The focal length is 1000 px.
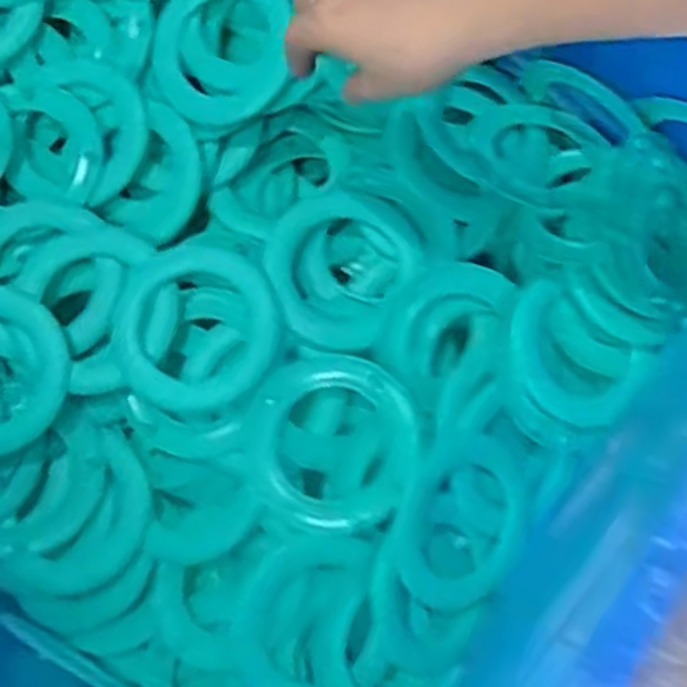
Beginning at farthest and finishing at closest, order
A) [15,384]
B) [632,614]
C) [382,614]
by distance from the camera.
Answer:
[15,384] > [382,614] > [632,614]

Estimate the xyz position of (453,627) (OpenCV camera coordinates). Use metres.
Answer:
(0.069, 0.175, 0.638)

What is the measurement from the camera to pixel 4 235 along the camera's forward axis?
678 mm

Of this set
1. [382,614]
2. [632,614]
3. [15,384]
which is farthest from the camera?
[15,384]

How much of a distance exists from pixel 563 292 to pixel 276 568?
0.818ft

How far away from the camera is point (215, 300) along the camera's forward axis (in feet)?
2.158

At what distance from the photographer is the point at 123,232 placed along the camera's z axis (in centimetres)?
67.7

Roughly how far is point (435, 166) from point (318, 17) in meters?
0.188

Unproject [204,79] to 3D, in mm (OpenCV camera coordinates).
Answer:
(-94, -179, 675)

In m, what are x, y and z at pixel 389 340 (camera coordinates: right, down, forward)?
(0.031, -0.003, 0.657)

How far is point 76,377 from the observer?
658 mm

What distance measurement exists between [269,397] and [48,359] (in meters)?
0.144

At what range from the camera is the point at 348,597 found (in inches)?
24.82

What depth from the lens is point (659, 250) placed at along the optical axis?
67.1 centimetres

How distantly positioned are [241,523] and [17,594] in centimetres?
15.0

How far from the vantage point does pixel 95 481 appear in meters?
0.680

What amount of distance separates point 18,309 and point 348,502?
0.243 metres

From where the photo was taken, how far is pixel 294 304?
653mm

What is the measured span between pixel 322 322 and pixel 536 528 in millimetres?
193

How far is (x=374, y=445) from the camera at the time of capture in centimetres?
64.3

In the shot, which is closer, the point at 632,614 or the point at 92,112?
the point at 632,614

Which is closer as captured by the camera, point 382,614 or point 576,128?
point 382,614
